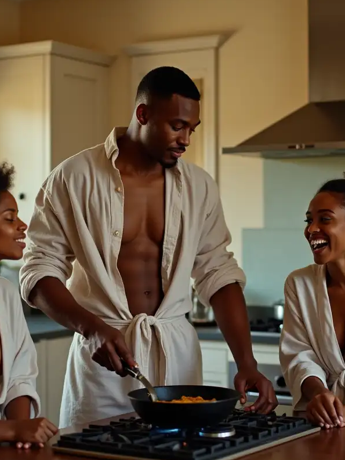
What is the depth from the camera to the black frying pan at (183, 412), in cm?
196.1
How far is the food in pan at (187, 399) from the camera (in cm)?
210.7
